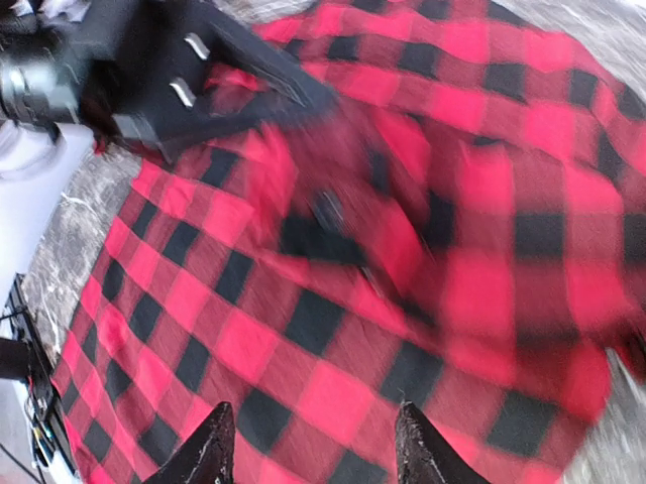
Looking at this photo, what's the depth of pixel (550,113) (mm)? Close to 201mm.
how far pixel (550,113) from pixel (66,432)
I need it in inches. Straight line: 23in.
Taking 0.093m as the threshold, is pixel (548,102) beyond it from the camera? Yep
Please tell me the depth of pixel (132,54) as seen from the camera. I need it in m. Maybe 0.10m.
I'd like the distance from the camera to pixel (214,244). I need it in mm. Approximately 291mm.
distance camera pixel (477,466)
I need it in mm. I'd say 160mm.
